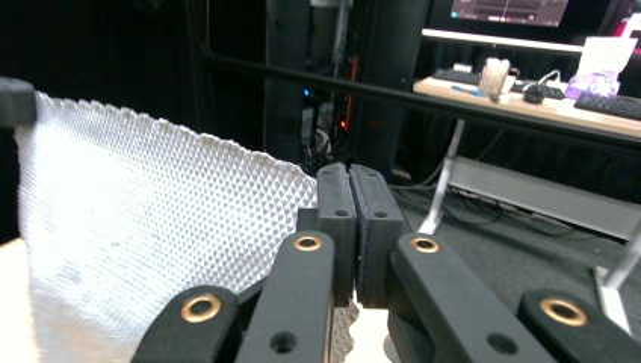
(1) I want the one farther from the camera, the spot at pixel 346,31 or the spot at pixel 439,336.
Solution: the spot at pixel 346,31
(2) Hey, which is nearer the camera, the spot at pixel 411,59 or the spot at pixel 82,109?
Solution: the spot at pixel 82,109
(3) Is the camera closer to the spot at pixel 117,115 than to the spot at pixel 203,79? Write 1 for yes and 0 for no.
Solution: 1
(4) What's the length of the vector from the spot at pixel 600,221 to the spot at pixel 117,115?
Solution: 5.4 ft
(5) Say whether the spot at pixel 600,221 is located less than 3 ft from the camera that shot this. Write 1 for yes and 0 for no.
Solution: 0
(6) Any idea how far the spot at pixel 439,336 is from the spot at pixel 346,31?
Solution: 6.6 ft
